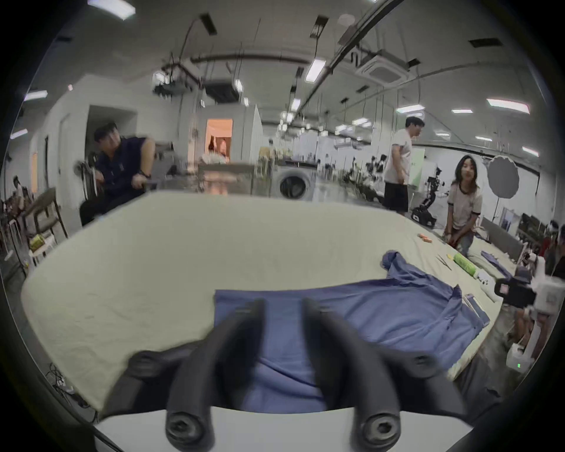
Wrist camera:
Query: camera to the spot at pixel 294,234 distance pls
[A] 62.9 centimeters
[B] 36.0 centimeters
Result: [A]
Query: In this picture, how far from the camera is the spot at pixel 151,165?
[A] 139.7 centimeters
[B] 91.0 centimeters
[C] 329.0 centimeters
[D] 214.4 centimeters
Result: [B]
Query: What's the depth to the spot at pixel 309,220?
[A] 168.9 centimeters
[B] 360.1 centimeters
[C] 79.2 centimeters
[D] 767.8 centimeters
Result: [C]
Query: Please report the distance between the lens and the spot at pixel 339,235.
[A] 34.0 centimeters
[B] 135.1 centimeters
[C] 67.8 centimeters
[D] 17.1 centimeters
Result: [C]
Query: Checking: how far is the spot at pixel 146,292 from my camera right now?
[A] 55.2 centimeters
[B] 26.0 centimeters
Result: [B]
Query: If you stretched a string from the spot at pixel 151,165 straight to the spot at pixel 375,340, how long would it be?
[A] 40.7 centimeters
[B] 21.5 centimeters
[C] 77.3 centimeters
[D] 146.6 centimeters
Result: [D]
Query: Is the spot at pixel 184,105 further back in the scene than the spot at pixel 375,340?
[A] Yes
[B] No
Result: [A]
